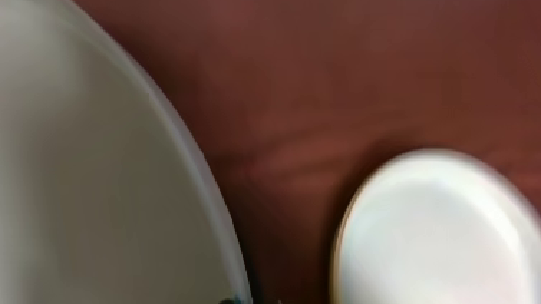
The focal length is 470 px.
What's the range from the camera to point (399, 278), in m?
The camera is 0.313 metres from point (399, 278).
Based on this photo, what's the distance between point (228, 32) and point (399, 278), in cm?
Around 20.6 centimetres.
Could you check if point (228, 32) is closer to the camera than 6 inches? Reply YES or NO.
NO
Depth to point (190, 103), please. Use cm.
29.7 centimetres or so.
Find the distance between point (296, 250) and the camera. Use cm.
Approximately 29.4 centimetres.
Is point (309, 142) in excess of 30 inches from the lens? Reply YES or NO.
NO
